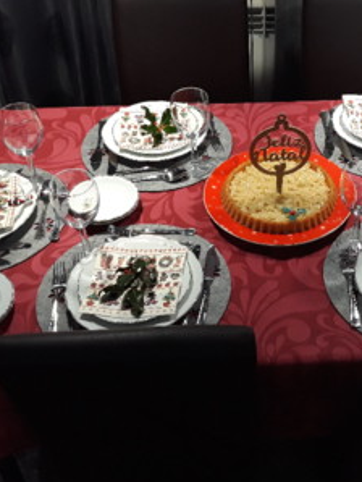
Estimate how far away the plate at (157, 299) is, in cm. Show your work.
Opposite edges: (66, 284), (204, 278)
Actual size ≈ 26.5 cm
Size in pixels = √((204 - 66)² + (284 - 278)²) = 138 px
Focal length ≈ 630 px
Distance = focal length · actual size / size in pixels = 630 · 26.5 / 138 = 121.0 cm
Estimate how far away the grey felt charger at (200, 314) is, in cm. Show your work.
Opposite edges: (37, 290), (231, 281)
Actual size ≈ 37.7 cm
Size in pixels = √((231 - 37)² + (290 - 281)²) = 194 px
Distance = focal length · actual size / size in pixels = 630 · 37.7 / 194 = 122.4 cm
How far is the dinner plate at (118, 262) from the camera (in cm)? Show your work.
Opposite edges: (66, 285), (204, 276)
Actual size ≈ 26.6 cm
Size in pixels = √((204 - 66)² + (285 - 276)²) = 138 px
Distance = focal length · actual size / size in pixels = 630 · 26.6 / 138 = 121.4 cm
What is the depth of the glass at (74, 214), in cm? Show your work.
Opposite edges: (54, 174), (92, 251)
Actual size ≈ 16.8 cm
Size in pixels = √((92 - 54)² + (251 - 174)²) = 86 px
Distance = focal length · actual size / size in pixels = 630 · 16.8 / 86 = 123.1 cm
